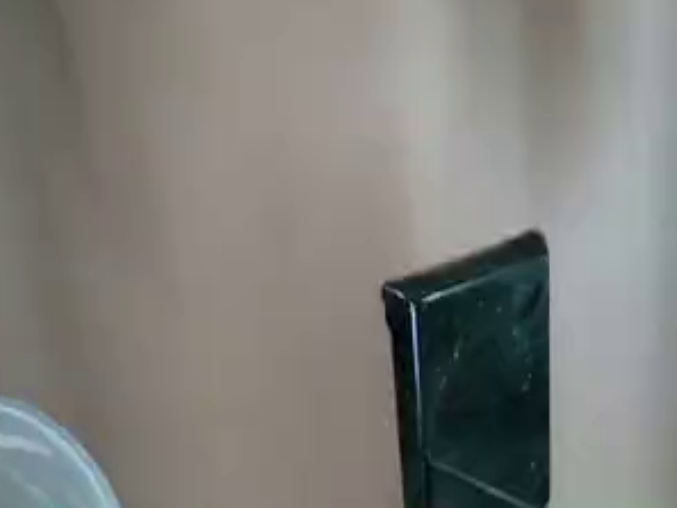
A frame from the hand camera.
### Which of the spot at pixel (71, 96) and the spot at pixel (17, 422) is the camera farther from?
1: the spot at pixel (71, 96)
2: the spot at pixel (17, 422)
1: the spot at pixel (71, 96)

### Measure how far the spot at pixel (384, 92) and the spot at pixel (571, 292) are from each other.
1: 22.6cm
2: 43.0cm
1: 22.6cm

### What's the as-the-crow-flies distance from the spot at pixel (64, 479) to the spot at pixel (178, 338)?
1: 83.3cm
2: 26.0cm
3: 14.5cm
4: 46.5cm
2: 26.0cm

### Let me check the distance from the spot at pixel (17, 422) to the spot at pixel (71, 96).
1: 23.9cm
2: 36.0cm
1: 23.9cm

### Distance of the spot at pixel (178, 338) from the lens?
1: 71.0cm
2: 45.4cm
2: 45.4cm

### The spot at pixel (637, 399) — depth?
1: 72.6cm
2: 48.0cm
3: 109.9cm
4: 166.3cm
1: 72.6cm

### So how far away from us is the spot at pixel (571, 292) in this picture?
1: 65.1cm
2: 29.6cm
1: 65.1cm

